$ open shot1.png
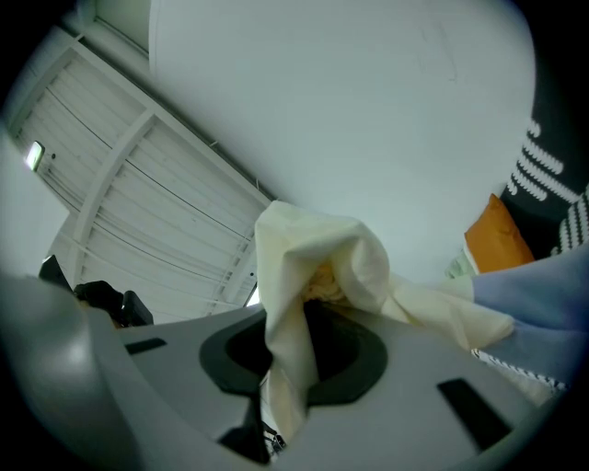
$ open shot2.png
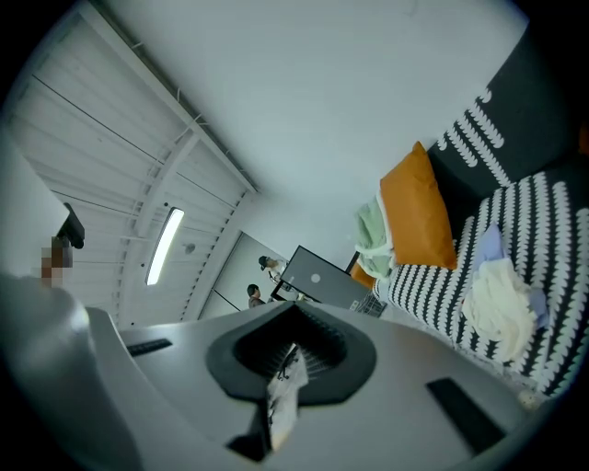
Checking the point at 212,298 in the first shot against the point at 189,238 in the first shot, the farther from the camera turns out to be the point at 212,298 in the first shot.
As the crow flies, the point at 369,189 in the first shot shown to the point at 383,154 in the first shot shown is 0.9 ft.
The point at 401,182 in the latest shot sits 1.6 ft from the camera.
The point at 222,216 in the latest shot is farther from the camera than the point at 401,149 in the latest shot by 5.7 ft.
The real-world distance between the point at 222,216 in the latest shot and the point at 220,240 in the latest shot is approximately 1.6 ft.
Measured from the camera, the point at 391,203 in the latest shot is 2.0 ft away.
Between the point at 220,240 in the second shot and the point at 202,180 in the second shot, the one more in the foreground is the point at 202,180 in the second shot.
